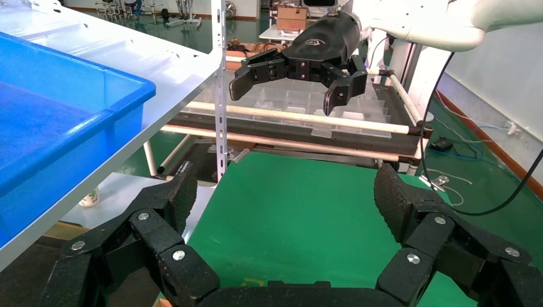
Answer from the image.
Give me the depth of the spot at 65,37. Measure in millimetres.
Close to 520 mm.

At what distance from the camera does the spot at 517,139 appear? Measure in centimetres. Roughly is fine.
That's 185 cm.

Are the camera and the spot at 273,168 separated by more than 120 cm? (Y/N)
N

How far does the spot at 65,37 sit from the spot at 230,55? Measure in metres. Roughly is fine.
approx 0.89 m

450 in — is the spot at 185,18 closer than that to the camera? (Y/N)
Y

